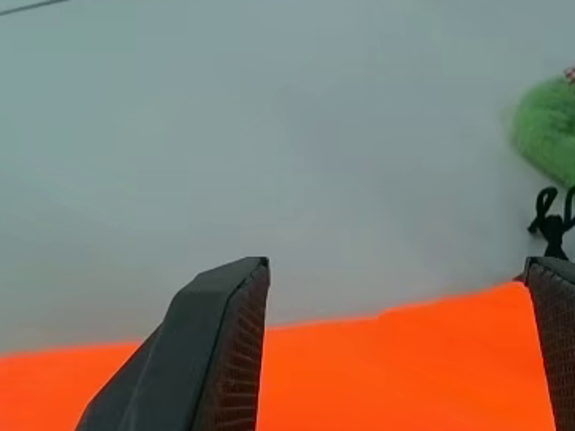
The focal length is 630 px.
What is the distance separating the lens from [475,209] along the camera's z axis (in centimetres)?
22.5

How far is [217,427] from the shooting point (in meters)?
0.067

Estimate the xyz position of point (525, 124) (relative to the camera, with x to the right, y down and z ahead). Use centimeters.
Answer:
(9.9, -3.8, 25.6)

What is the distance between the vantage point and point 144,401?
0.064 metres

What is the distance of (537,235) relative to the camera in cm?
22.3

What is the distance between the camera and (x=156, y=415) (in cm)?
6.3

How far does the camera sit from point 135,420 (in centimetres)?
6.3

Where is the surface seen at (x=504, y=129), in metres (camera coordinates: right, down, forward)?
(0.094, -0.037, 0.264)

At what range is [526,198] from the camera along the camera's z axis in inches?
9.26

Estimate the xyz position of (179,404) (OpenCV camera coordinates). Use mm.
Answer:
(-11, 19, 63)

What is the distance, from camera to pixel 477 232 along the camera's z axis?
0.711 feet

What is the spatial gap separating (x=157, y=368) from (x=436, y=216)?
0.165 metres

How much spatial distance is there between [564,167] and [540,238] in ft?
0.127

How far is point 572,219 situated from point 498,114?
6.4cm

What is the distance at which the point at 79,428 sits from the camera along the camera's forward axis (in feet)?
0.211
